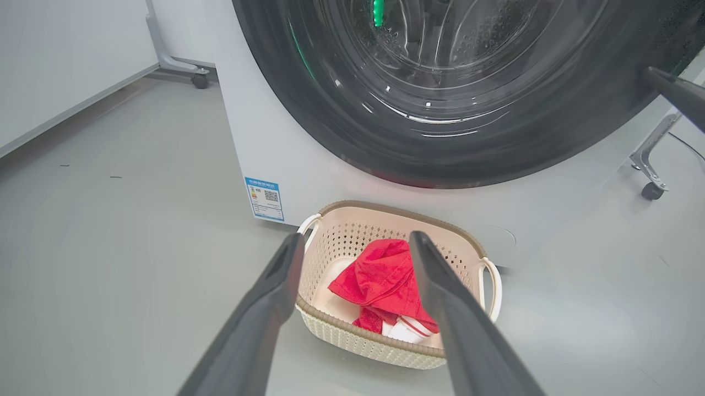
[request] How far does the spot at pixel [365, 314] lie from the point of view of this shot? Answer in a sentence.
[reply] The spot at pixel [365, 314] sits 16.7 inches from the camera.
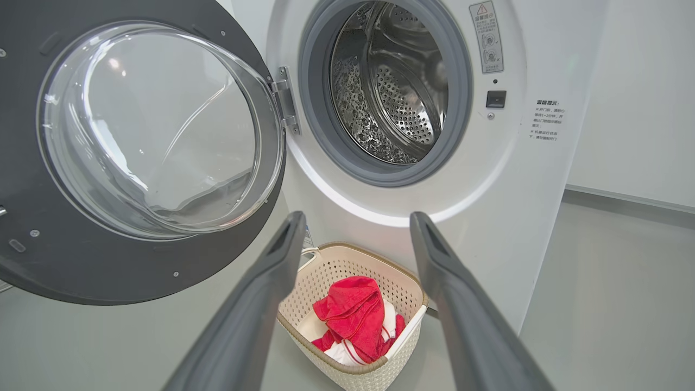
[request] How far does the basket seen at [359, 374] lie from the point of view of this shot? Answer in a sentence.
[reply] The basket seen at [359, 374] sits 16.3 inches from the camera.
